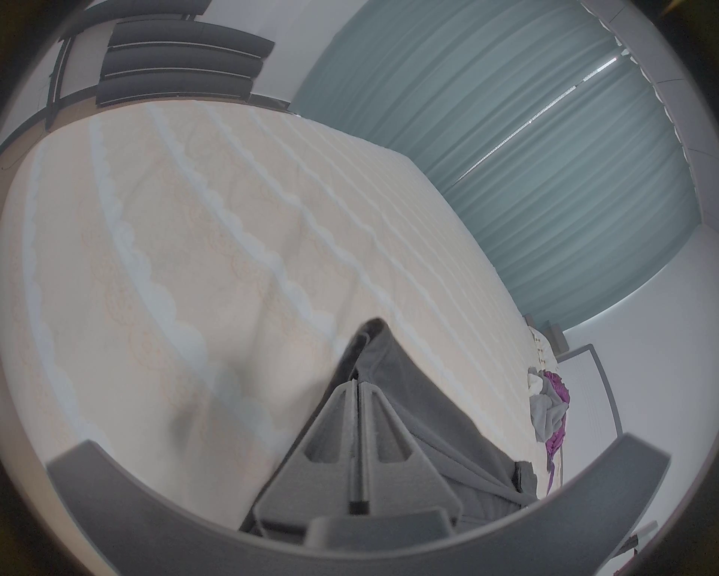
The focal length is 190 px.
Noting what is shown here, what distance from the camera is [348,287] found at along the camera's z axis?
7.18 inches

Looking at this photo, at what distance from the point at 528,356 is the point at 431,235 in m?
0.800

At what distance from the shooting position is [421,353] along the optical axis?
8.08 inches

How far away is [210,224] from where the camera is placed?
0.396ft

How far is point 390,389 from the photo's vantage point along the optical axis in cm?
15.0

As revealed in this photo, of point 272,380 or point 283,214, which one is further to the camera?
point 283,214

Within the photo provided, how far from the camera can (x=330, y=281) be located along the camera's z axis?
172mm

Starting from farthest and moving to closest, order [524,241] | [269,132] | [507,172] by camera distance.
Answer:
[524,241] → [507,172] → [269,132]

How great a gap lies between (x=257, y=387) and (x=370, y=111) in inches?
69.51

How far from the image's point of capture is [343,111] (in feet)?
4.056

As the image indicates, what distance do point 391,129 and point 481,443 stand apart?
5.552ft

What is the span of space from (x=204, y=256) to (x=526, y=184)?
1658 millimetres

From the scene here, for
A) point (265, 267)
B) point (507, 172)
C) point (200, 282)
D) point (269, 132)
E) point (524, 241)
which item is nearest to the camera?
point (200, 282)

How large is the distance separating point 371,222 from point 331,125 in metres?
1.682

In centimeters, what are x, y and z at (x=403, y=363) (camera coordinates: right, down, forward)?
(4.1, 7.0, 17.3)

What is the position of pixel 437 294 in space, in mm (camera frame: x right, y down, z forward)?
(127, 9, 304)

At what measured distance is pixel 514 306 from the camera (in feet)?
3.402

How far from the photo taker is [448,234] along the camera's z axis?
59.6 centimetres

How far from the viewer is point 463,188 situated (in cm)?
117.8

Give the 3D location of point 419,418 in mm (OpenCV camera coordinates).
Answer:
(56, 121, 156)

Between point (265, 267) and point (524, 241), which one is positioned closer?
point (265, 267)

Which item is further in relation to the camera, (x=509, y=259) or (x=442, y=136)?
(x=509, y=259)

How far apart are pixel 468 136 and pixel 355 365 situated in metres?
1.556
